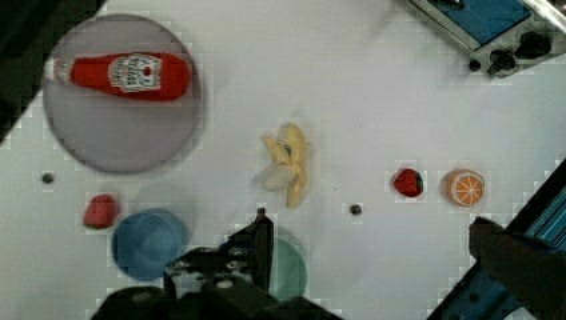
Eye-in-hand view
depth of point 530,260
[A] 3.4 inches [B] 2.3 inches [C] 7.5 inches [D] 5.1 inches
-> [D] 5.1 inches
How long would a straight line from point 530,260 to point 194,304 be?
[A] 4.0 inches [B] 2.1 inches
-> [A] 4.0 inches
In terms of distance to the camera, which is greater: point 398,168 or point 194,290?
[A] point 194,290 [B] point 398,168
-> [B] point 398,168
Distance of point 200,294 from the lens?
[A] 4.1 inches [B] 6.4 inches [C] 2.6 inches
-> [A] 4.1 inches
